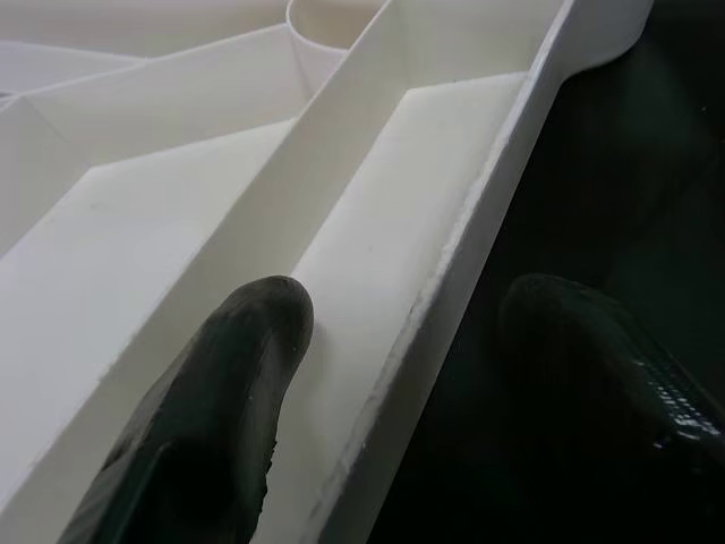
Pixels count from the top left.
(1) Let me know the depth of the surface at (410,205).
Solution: Roughly 14.3 cm from the viewpoint.
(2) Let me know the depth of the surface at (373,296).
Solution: Roughly 12.4 cm from the viewpoint.
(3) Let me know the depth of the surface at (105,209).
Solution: Roughly 19.0 cm from the viewpoint.
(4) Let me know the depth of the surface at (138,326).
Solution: Roughly 9.6 cm from the viewpoint.
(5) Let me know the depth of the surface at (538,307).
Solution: Roughly 8.5 cm from the viewpoint.
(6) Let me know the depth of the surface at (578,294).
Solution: Roughly 7.8 cm from the viewpoint.
